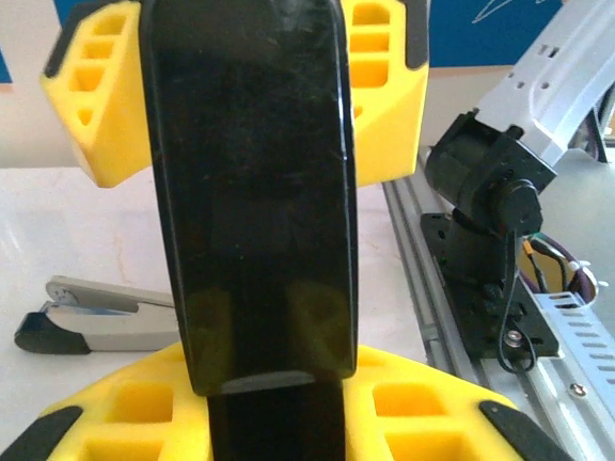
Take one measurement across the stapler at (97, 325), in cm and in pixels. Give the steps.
True size: about 6.1 cm
Opposite edges: (97, 282), (97, 350)
Size in the image = 350 - 282 = 68 px
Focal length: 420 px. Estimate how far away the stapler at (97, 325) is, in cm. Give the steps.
Distance from the camera = focal length * true size / size in the image = 420 * 6.1 / 68 = 37.7 cm
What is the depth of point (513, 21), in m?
0.571
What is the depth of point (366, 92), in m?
0.109
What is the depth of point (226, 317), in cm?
6.1
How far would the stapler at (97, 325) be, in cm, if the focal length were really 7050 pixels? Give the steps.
Distance from the camera = focal length * true size / size in the image = 7050 * 6.1 / 68 = 632.4 cm
